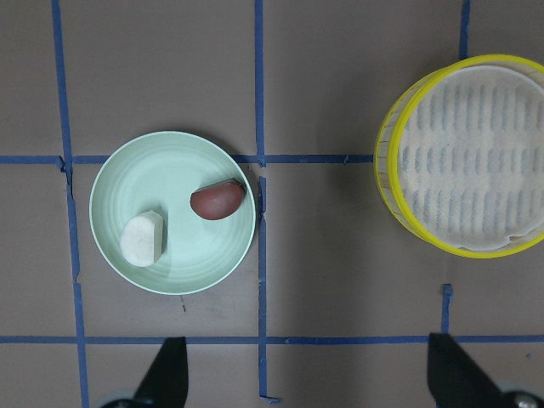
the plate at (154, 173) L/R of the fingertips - Left
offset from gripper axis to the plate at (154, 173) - 0.163 m left and 0.059 m up
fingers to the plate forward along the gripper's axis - 0.332 m
